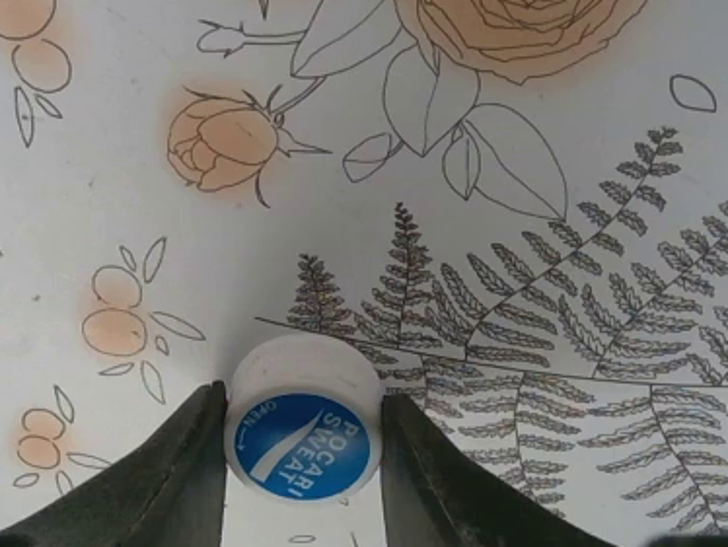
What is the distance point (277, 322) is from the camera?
14.6 cm

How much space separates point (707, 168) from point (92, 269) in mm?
110

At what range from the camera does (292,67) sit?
125 mm

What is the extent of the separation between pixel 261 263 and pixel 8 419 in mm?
67

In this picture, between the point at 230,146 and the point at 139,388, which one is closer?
the point at 230,146

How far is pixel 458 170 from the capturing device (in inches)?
5.23

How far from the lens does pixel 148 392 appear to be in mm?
153

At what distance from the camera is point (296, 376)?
0.424 ft

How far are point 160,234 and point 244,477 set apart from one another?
4.7cm

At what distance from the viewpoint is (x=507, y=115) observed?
0.423ft

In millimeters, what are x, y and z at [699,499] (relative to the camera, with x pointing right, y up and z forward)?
(71, -48, 164)

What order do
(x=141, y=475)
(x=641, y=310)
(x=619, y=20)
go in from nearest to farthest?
(x=141, y=475)
(x=619, y=20)
(x=641, y=310)

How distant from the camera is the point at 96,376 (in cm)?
15.1

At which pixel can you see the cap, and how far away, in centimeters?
(304, 438), 13.1 centimeters

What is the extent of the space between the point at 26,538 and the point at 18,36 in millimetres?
86

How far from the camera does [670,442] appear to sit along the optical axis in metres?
0.158

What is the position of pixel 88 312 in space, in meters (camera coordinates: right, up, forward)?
(-0.053, -0.008, 0.145)

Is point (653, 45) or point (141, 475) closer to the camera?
point (141, 475)
